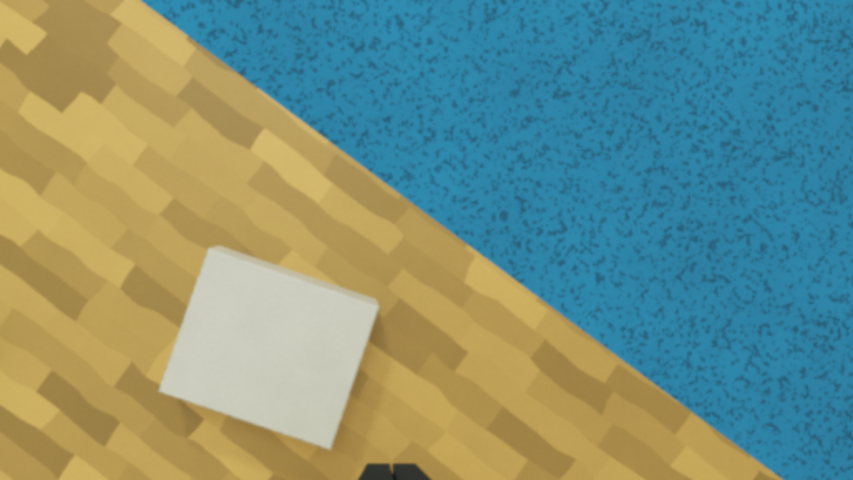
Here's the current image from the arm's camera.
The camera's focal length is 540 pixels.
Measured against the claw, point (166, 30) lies left.
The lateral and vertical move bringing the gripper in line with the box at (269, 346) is 1.6 in left and 0.3 in up.
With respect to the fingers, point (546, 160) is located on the right.
